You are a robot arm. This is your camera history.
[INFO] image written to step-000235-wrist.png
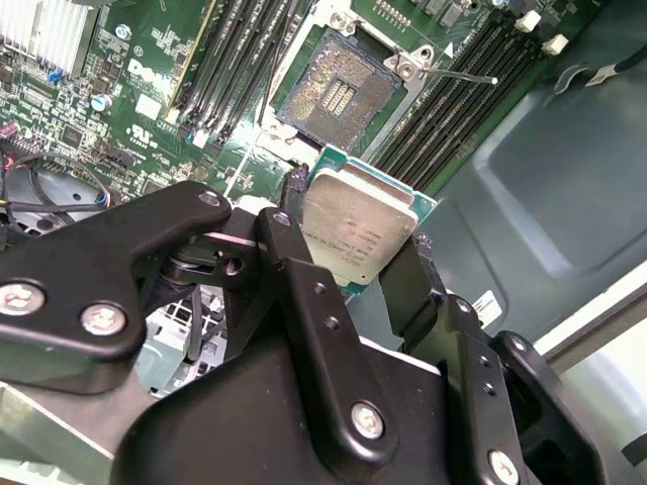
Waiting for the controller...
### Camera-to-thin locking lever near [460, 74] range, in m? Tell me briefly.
The depth is 0.184 meters.

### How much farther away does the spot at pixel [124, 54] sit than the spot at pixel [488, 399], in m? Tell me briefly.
0.145 meters farther.

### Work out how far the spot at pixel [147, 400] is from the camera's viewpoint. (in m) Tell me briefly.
Looks like 0.063 meters.

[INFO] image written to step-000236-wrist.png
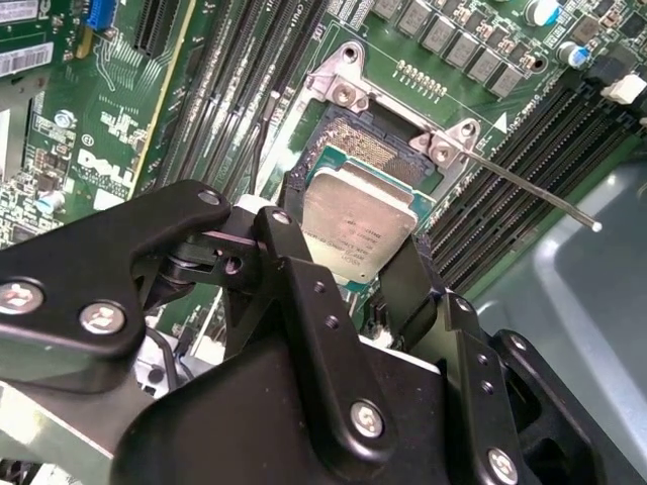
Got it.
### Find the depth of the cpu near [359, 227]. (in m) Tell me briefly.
I'd estimate 0.148 meters.

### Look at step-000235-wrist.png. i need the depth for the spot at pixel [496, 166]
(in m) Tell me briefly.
I'd estimate 0.235 meters.

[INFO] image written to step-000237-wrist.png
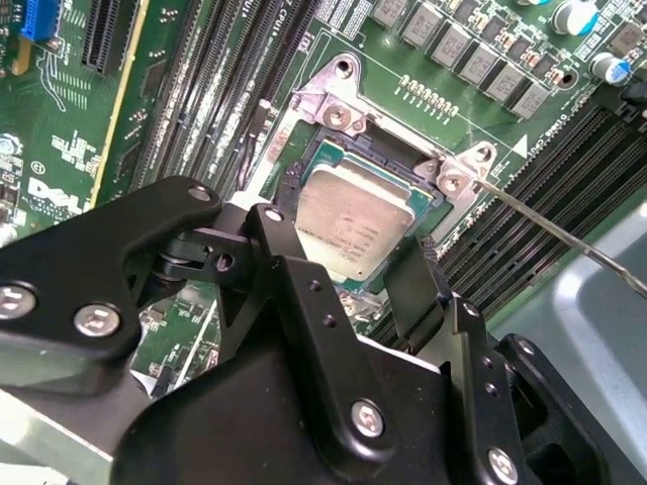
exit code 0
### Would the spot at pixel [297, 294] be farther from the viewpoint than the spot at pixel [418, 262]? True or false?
False.

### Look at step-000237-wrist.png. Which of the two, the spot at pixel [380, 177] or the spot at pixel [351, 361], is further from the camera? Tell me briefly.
The spot at pixel [380, 177], by depth.

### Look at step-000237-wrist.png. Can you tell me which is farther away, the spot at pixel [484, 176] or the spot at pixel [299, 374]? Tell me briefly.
The spot at pixel [484, 176] is further away.

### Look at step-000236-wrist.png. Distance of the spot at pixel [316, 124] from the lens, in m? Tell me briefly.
Looks like 0.164 meters.

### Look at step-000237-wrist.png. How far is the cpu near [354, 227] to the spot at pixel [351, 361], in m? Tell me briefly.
Straight line: 0.080 meters.

